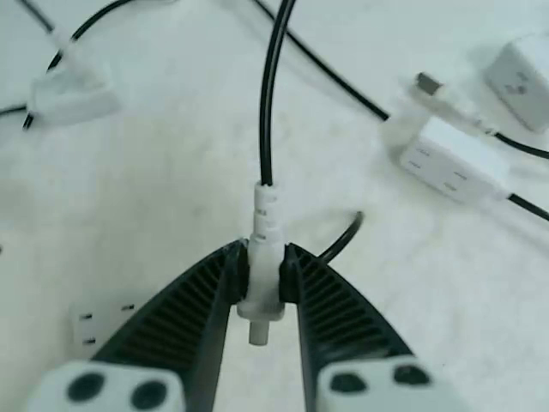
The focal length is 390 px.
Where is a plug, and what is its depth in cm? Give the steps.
Pixel: (517, 76)
Edge pixels: (516, 39), (516, 118)
Size in the image = 118 − 39 = 79 px
Physical size ≈ 4.4 cm
Depth = focal length × physical size / size in the image = 390 × 4.4 / 79 = 21.7 cm
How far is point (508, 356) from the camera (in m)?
0.192
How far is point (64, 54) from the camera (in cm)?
20.7
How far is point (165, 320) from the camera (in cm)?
9.5
